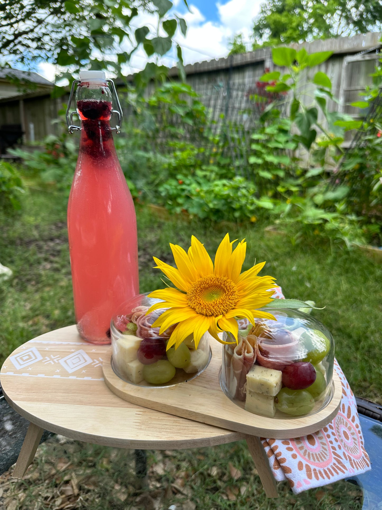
Is the metal wire clasp @ (78, 128)'s width under 9 cm?
yes
Would a 6 cm slot accommodate the domed snack cup @ (279, 365) widthwise?
no
Looking at the picture, what's the actual width of the sunflower center disc @ (213, 295) (centimeters)?
4.7
Check whether the green grape @ (294, 401) measures more than 4 cm from side to side.
no
Ignore everything else; how wide is the pink drink in bottle @ (100, 217) (centimeters)?
7.5
What is the longest dimension of the pink drink in bottle @ (100, 217) (centimeters)?
29.8
Could you tell me how long the green grape @ (294, 401) is in the real world (centimeters)?
3.6
